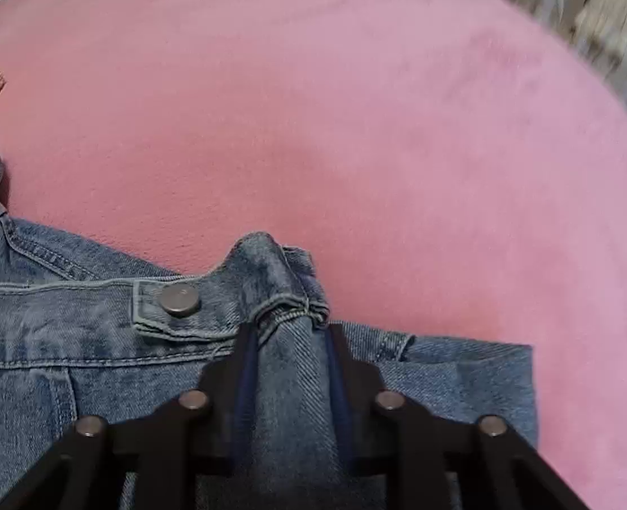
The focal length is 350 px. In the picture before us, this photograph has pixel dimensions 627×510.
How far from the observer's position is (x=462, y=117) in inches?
8.24

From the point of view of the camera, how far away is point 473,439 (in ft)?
0.224

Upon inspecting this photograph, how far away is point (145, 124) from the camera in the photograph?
19.2 cm

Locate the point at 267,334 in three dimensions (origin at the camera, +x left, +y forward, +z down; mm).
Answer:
(15, 115, 27)

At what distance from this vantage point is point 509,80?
0.249m

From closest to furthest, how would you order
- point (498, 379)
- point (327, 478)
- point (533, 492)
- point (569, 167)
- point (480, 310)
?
point (533, 492) < point (327, 478) < point (498, 379) < point (480, 310) < point (569, 167)

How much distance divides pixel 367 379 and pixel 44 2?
0.981 metres

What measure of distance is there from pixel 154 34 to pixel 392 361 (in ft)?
1.170

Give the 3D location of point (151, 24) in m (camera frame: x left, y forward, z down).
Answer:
(0.175, 0.290, -0.255)

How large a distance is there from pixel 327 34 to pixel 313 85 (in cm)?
9.6

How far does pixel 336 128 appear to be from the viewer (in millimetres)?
194

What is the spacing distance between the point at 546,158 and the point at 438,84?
0.322 feet

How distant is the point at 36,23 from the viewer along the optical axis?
37.3 centimetres

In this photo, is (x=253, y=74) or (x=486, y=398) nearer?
(x=486, y=398)

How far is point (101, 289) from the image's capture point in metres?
0.130

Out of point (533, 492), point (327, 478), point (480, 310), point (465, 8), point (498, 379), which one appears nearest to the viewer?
point (533, 492)

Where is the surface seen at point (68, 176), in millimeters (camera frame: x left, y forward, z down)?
(148, 168, -47)

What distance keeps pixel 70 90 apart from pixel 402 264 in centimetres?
29.6

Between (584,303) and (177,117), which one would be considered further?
(177,117)

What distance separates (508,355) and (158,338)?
135 millimetres

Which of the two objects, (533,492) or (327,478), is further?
(327,478)

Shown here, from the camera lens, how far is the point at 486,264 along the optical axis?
0.150 metres

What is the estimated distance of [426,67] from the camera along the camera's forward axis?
0.803 ft
